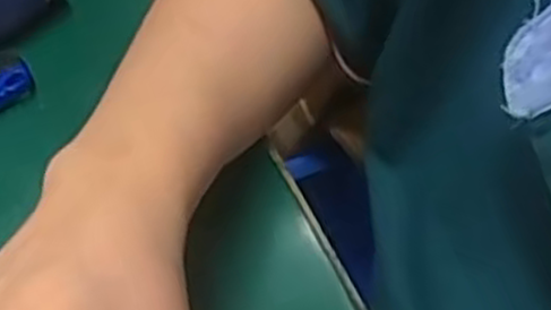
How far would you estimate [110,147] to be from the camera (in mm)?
281

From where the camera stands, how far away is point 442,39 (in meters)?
0.261

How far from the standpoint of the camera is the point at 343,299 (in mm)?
331

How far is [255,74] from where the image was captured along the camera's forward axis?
12.97 inches

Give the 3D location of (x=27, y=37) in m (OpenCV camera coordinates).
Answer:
(-0.117, -0.056, 0.405)

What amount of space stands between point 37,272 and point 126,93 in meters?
0.089

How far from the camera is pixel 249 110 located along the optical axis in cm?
33.0

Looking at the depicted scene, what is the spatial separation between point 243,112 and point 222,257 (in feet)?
0.198

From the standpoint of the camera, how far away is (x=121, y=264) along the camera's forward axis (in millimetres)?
246

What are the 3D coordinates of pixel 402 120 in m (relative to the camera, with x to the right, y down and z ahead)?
(0.040, -0.011, 0.286)

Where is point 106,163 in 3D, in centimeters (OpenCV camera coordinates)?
(-5.4, 0.3, 27.4)

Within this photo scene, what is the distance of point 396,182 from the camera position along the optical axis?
297 millimetres

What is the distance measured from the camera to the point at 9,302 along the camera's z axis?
0.750ft

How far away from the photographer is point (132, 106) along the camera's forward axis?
298 millimetres
